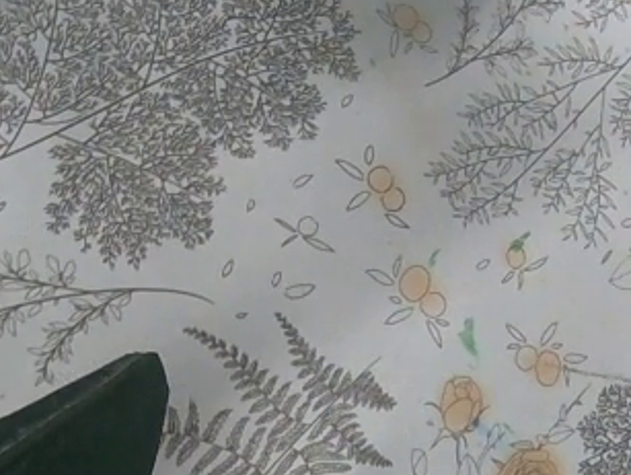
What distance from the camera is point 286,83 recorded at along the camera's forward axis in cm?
26.8

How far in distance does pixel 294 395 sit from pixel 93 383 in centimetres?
13.0

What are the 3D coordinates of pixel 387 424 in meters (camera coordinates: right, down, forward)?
(0.024, 0.061, 0.259)

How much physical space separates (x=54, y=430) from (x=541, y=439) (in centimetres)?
20.9

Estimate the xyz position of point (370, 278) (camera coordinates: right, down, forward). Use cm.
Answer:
(1.9, 1.4, 26.6)

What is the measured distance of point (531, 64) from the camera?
1.002 ft

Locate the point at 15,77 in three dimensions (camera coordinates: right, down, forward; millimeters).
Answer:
(-83, -45, 238)

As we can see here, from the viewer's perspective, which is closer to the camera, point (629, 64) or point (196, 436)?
point (196, 436)

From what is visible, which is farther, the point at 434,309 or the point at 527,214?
the point at 527,214

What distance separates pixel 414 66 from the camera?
0.286 m

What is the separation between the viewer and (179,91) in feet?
0.835

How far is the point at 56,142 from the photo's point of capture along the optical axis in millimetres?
239

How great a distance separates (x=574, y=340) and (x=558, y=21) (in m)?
0.126

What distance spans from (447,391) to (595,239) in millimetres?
88

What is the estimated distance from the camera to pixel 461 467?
265mm

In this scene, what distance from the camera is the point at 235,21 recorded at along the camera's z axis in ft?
0.870

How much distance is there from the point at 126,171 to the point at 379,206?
0.082m

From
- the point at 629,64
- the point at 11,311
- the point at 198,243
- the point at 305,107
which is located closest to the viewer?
the point at 11,311

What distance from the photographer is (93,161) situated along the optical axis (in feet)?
0.792

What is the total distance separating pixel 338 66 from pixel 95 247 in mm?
100

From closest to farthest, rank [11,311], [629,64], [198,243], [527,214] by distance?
[11,311], [198,243], [527,214], [629,64]

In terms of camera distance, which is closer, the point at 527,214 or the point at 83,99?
the point at 83,99

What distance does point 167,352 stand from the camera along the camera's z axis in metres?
0.239
